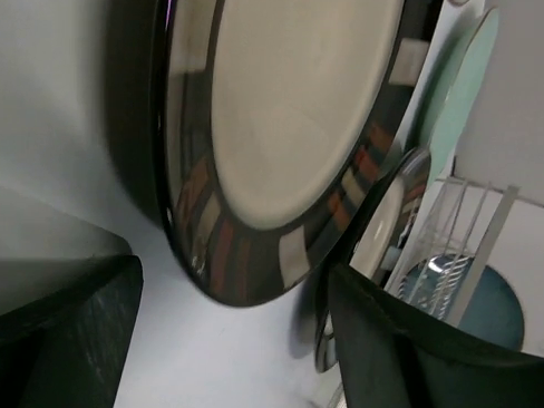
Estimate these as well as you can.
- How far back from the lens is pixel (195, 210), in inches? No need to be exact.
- About 5 in from the camera.
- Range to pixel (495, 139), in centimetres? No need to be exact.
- Around 78 cm.
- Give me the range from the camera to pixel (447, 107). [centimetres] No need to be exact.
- That's 51 cm.
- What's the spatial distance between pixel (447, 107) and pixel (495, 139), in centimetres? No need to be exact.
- roughly 34 cm
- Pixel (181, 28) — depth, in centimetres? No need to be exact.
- Depth: 10 cm.
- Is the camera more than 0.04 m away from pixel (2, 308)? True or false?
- True.
